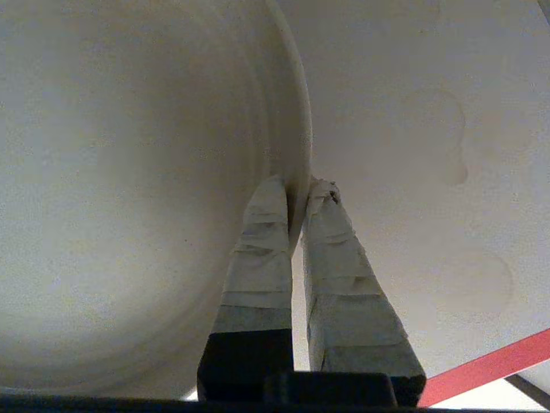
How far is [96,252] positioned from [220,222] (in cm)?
6.5

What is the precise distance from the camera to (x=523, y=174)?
0.140m

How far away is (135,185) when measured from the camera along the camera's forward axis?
0.174 meters

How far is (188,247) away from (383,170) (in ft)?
0.302

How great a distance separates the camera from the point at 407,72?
14.5cm

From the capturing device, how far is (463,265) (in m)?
0.139

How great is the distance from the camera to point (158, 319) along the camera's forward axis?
0.564ft

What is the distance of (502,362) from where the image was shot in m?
0.132

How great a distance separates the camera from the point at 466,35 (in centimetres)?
14.3

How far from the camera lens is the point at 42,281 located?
177 mm

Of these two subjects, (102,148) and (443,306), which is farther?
(102,148)

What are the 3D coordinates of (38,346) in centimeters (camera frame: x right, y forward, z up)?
(-11.3, 17.1, -6.7)

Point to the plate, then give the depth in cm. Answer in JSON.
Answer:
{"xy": [67, 171], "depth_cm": 17.9}

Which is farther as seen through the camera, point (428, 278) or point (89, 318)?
point (89, 318)

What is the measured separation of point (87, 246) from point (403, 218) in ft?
0.477

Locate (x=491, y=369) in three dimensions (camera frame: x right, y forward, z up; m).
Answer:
(0.077, 0.132, -0.058)

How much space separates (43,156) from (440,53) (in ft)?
0.607

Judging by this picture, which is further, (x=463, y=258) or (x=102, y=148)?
(x=102, y=148)
